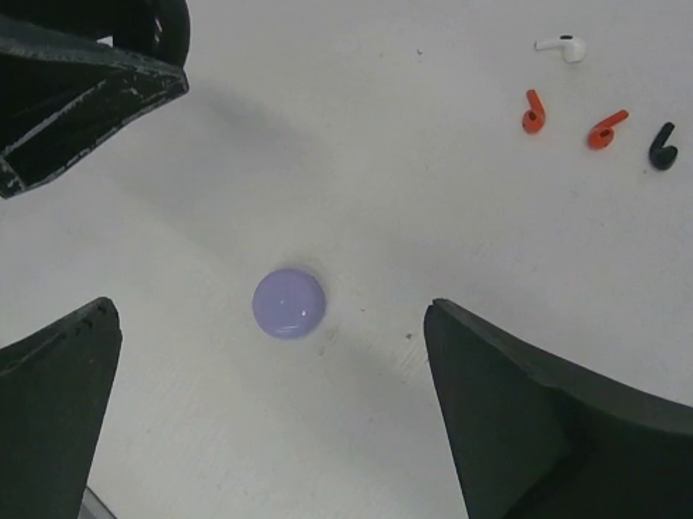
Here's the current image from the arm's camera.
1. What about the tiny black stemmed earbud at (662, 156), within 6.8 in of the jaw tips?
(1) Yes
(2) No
(2) No
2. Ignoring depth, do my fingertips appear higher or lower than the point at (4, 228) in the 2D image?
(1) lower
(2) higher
(1) lower
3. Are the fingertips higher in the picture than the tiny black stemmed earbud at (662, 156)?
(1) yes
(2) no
(2) no
